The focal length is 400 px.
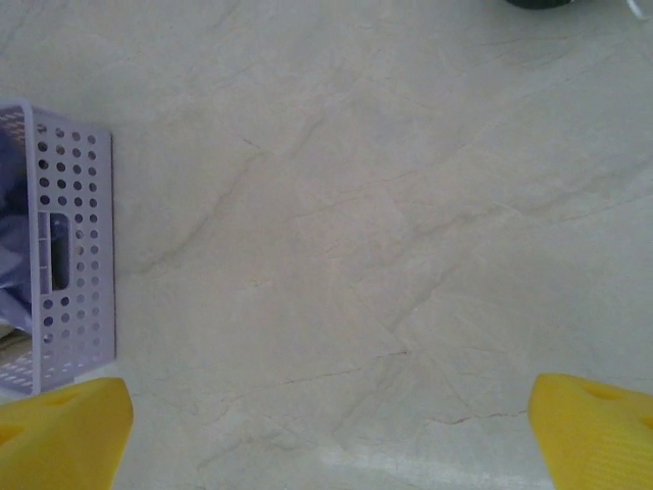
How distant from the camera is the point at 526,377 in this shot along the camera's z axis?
0.24 meters

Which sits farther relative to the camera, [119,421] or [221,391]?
[221,391]

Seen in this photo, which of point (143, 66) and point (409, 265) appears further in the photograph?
point (143, 66)

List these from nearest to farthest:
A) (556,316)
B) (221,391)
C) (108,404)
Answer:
1. (108,404)
2. (556,316)
3. (221,391)

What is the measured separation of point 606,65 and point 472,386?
0.20 metres

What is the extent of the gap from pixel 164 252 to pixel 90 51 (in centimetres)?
22.9

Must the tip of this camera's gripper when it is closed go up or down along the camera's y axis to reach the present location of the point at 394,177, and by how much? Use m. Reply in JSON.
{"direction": "up", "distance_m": 0.082}

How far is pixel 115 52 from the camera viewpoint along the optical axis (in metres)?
0.39

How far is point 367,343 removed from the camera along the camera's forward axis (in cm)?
28.3

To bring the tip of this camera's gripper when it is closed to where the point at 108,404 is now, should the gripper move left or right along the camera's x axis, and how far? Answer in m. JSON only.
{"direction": "left", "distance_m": 0.047}

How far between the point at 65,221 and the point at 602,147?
40.7cm

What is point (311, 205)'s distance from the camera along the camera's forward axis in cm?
29.9

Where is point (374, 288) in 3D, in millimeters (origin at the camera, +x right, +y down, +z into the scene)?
(37, 29, 279)

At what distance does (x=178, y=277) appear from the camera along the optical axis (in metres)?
0.36

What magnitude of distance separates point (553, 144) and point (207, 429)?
346mm

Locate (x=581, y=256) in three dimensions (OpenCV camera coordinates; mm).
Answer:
(146, 6, 223)

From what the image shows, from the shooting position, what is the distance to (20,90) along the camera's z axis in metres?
0.47

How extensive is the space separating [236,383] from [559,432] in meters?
0.29

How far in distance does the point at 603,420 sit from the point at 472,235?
18.9 cm

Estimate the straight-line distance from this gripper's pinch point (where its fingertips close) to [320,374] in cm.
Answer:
21.6

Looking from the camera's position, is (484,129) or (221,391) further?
(221,391)

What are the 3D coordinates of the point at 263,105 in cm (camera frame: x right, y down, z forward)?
(-4.6, -11.1, 31.5)

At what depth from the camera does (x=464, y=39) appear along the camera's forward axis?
24.7 cm

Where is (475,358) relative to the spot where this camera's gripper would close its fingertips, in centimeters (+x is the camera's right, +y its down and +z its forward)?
(9.5, 3.5, 15.7)

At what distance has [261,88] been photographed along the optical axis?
315 millimetres

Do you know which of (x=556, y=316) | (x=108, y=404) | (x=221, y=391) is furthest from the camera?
(x=221, y=391)

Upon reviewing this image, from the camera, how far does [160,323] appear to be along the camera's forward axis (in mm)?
376
